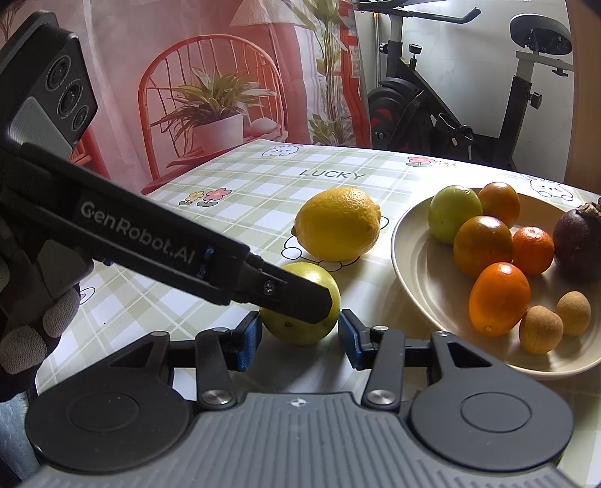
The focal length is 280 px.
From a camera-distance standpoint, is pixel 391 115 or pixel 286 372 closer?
pixel 286 372

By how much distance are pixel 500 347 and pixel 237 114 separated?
2.456 feet

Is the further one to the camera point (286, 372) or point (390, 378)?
point (286, 372)

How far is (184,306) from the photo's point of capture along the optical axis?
0.677 feet

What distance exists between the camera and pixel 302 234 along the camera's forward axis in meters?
0.204

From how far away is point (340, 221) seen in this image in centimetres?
18.6

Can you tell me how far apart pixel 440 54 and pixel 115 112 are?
1323 millimetres

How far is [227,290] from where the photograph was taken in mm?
79

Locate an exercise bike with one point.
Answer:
[450, 113]

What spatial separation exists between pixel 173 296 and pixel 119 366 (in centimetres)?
16.6

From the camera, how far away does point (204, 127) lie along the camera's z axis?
25.70 inches

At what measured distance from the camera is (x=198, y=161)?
683 millimetres

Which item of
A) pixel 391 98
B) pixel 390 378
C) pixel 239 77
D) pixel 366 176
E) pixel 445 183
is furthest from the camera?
pixel 391 98

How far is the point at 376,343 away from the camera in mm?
98

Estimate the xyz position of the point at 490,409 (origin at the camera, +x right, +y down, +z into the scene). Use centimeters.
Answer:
(4.2, 3.5, 4.2)

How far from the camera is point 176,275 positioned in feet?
0.234

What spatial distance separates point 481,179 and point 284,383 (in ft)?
1.076

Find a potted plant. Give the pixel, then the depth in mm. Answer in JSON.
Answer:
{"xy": [214, 113], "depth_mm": 651}

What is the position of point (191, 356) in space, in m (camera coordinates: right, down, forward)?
(-0.035, 0.037, 0.085)
